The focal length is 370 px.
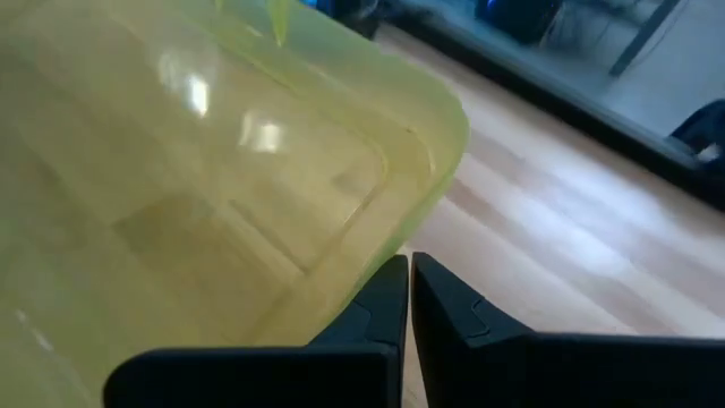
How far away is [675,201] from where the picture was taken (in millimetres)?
242

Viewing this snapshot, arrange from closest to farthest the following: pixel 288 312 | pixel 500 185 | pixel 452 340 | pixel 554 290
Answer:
pixel 452 340
pixel 288 312
pixel 554 290
pixel 500 185

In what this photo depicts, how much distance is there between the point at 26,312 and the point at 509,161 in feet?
0.839

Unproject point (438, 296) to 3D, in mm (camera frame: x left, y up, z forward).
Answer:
(-14, -18, 74)

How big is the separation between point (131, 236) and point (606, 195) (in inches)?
10.59

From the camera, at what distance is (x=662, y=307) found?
175mm

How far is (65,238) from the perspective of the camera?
154 millimetres

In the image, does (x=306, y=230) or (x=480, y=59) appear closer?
(x=306, y=230)

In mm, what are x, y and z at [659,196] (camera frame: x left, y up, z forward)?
(-194, 6, 242)

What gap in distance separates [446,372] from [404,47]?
0.994ft

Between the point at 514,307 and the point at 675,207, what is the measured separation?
161mm

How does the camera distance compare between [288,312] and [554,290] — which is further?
[554,290]

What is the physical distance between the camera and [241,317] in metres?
0.146

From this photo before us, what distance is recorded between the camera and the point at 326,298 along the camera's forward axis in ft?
0.510

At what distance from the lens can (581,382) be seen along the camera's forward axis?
0.114 ft

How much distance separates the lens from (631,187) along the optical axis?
24.3cm

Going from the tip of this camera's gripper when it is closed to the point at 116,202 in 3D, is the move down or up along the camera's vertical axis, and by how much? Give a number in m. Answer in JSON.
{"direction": "up", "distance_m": 0.020}

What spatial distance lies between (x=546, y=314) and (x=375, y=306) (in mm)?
125

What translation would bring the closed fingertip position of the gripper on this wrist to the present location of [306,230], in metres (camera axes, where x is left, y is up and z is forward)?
(0.041, 0.006, 0.067)

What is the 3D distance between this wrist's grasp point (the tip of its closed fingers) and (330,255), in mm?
67

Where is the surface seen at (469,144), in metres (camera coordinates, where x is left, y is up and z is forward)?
(-0.067, 0.041, 0.244)

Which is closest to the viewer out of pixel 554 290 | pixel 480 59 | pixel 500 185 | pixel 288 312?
pixel 288 312

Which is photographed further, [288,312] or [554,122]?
[554,122]

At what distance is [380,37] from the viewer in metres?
0.320

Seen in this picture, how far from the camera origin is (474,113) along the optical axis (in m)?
0.269

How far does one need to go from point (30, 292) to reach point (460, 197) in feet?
0.665

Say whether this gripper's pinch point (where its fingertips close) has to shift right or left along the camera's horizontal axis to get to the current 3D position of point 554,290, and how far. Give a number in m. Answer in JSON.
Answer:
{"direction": "right", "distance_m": 0.077}
